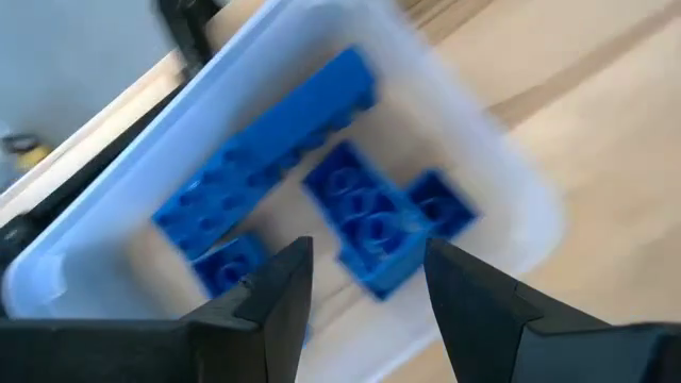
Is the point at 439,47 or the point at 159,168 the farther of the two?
the point at 439,47

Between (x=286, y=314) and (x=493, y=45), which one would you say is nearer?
(x=286, y=314)

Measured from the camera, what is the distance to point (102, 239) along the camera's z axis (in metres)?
0.170

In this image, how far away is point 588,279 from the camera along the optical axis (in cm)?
18.0

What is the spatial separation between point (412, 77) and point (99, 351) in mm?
172

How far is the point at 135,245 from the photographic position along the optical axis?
0.197 m

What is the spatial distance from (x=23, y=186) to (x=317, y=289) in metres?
0.185

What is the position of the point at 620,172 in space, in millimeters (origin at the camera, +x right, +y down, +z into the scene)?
(141, -11, 172)

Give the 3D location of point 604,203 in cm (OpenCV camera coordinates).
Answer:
(13.4, 0.4, 17.5)

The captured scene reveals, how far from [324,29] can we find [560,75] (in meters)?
0.119

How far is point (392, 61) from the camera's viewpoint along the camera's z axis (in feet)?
0.577

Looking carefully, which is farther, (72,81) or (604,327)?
(72,81)

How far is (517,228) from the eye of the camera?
0.590 feet

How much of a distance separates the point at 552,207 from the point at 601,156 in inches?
1.36

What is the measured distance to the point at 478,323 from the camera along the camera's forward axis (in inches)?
2.90

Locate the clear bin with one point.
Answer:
[515, 207]

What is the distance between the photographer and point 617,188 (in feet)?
0.569

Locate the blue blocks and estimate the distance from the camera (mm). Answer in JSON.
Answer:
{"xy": [266, 138], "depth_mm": 150}

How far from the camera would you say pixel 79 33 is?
111.0cm
